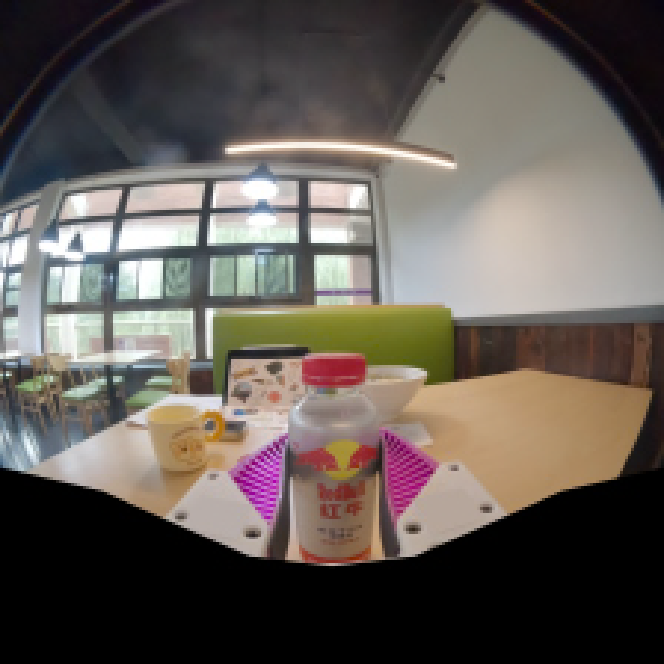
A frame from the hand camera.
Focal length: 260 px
Give the pixel coordinates of a capped bottle. -> 336,460
Where in the image do you see a yellow cup, and how far from the camera (in meters)? -> 185,437, 0.286 m
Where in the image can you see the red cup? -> Red cup not found.
Depth estimate for point 274,280, please. -> Approx. 3.026 m.
Estimate the distance between the camera and the pale table at 535,422. -> Approx. 0.362 m.
How much is the distance from point 484,478 to point 517,300? -> Approx. 1.233 m.
